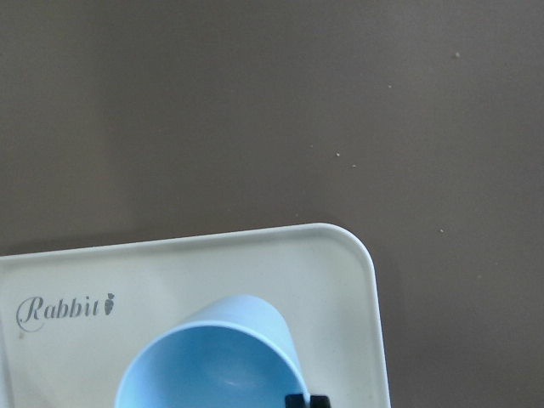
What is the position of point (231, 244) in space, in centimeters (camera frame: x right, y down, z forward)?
(-2.9, 2.9, 27.7)

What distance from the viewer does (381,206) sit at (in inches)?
10.28

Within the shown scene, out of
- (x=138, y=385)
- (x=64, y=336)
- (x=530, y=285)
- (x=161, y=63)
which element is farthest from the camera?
(x=64, y=336)

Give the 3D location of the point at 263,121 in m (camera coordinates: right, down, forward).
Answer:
(-0.007, -0.056, 0.271)

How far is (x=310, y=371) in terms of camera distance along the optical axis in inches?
10.73

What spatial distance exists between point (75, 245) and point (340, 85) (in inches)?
8.98

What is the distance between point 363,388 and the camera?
0.267m

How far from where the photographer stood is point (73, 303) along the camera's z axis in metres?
0.301

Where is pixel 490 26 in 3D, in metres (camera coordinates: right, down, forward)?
(0.136, -0.110, 0.244)

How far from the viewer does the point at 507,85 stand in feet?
0.802

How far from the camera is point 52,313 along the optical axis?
0.305 metres

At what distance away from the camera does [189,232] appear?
0.933 feet

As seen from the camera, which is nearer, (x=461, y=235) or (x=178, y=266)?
(x=461, y=235)

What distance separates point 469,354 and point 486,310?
0.103ft

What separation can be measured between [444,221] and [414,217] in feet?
0.063

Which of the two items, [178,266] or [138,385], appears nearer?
[138,385]

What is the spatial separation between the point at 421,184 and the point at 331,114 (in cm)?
7.5

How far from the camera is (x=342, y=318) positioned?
26.7 centimetres

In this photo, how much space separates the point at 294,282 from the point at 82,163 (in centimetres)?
18.1

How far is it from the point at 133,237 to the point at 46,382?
139 millimetres

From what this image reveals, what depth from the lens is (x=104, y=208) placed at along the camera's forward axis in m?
0.294

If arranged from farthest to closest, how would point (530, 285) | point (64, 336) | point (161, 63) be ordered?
point (64, 336) → point (161, 63) → point (530, 285)

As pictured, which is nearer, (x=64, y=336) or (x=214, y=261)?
(x=214, y=261)
